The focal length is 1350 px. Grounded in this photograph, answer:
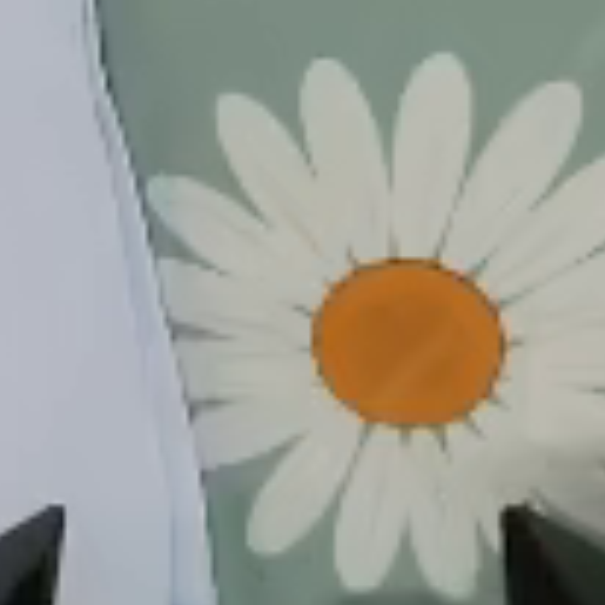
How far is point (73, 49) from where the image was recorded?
0.255 meters

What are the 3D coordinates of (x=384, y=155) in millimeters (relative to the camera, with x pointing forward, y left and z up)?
(253, -15, 28)

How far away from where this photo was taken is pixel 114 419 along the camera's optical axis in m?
0.286

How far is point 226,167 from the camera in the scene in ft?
0.851

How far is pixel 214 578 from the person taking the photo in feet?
0.990

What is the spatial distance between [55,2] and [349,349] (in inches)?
3.49

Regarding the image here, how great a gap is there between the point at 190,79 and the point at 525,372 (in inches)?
3.42

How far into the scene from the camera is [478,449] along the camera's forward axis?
276 mm

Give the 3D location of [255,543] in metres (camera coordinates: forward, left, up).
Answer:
(0.296, 0.010, -0.053)

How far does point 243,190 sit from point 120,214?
2.6 cm

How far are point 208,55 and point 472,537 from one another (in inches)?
4.53

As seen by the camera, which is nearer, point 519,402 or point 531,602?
point 531,602

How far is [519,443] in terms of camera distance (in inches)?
10.76

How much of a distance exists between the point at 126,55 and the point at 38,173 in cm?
3.1

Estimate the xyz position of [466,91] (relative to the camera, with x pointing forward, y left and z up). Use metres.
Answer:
(0.245, -0.030, 0.039)

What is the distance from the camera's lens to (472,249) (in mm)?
257

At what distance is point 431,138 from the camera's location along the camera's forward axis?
0.820 ft

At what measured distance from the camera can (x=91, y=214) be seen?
268 millimetres

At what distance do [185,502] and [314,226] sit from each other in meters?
0.071

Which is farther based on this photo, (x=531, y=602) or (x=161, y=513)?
(x=161, y=513)
